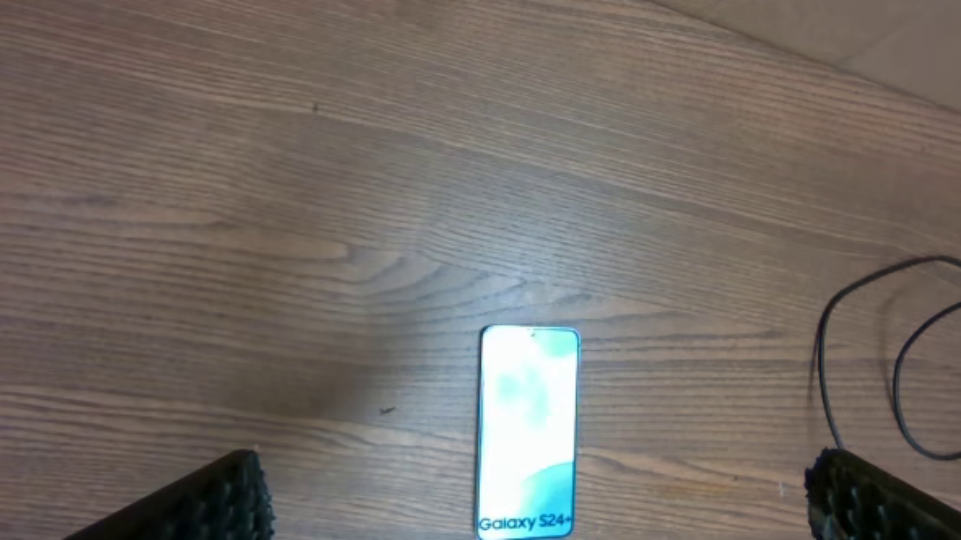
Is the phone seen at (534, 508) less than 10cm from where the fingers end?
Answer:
No
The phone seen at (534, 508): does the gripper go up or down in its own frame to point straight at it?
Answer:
Down
